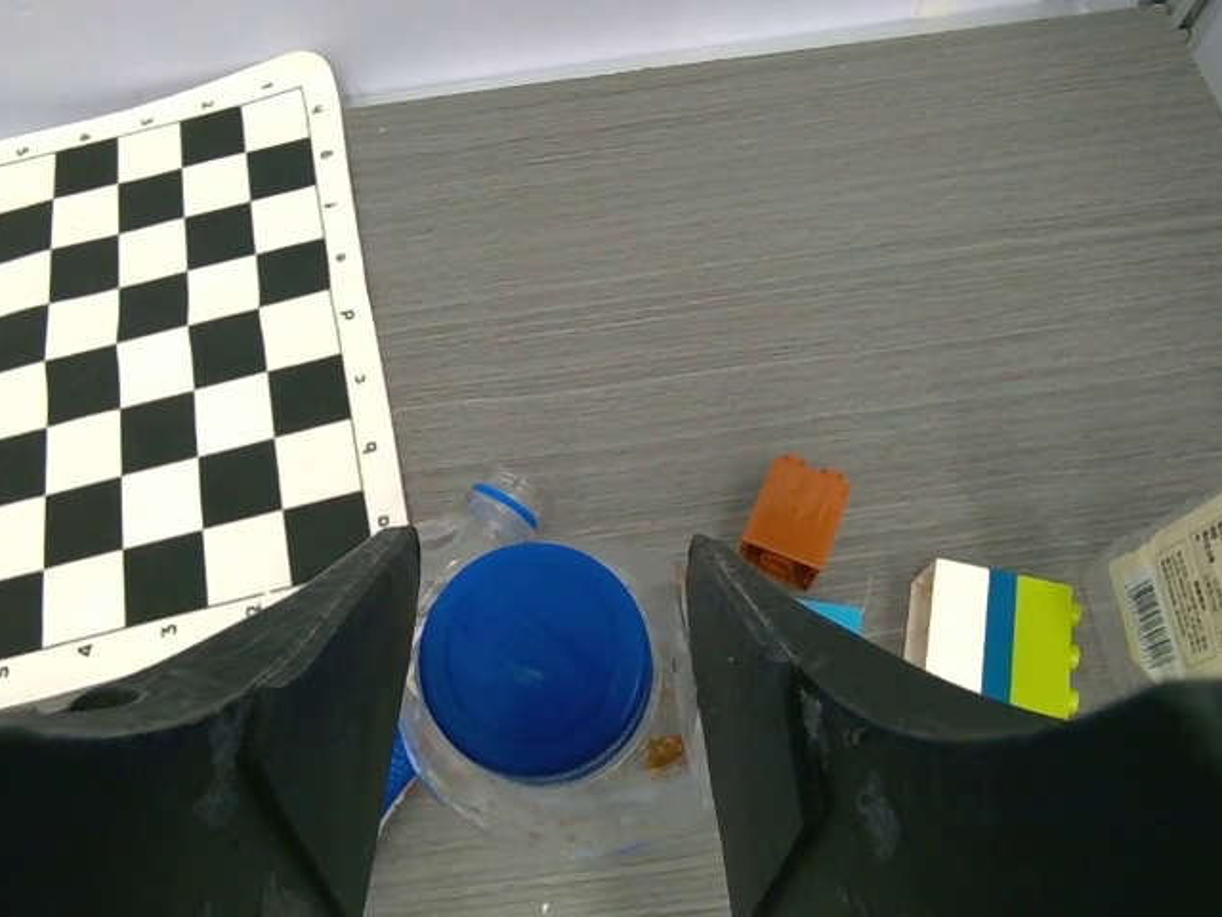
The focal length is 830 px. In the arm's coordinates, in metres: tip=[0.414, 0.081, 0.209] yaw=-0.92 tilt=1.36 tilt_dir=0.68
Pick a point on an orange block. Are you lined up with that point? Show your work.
Orange block: pixel (804, 495)
Spot straight below the gripper: (608, 728)
Error right in the image ≈ 0.079 m
Error up in the image ≈ 0.081 m
Image right, in the arm's axes = (cos(yaw), sin(yaw)) = (cos(-0.92), sin(-0.92)) = (0.606, -0.796)
Image up, in the arm's axes = (-sin(yaw), cos(yaw)) = (0.796, 0.606)
Move = error right × image right + error up × image up = 0.079 × (0.606, -0.796) + 0.081 × (0.796, 0.606) = (0.112, -0.014) m
Target = tip + move = (0.414, 0.081) + (0.112, -0.014) = (0.526, 0.067) m
Length of the move = √(0.112² + (-0.014)²) = 0.113 m
Lined up (within 0.02 m)? 0.113 ≥ 0.02, so no
